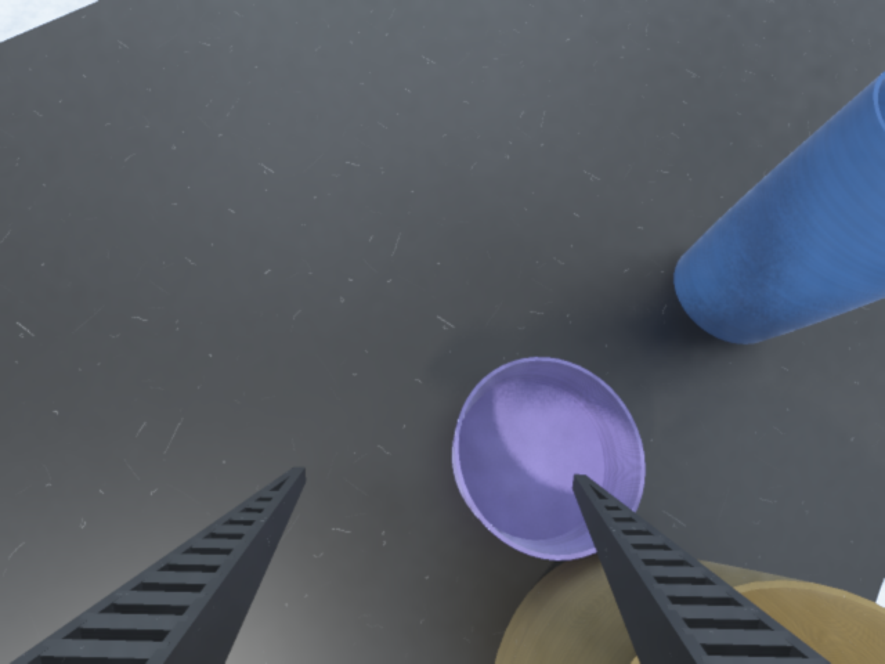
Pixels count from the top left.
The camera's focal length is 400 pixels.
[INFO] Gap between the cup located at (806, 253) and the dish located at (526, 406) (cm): 11.0
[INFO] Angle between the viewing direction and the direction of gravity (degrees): 22
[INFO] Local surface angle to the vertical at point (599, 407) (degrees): 5
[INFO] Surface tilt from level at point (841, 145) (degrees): 90
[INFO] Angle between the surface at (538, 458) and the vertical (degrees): 90
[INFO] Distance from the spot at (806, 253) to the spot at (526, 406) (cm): 16.9
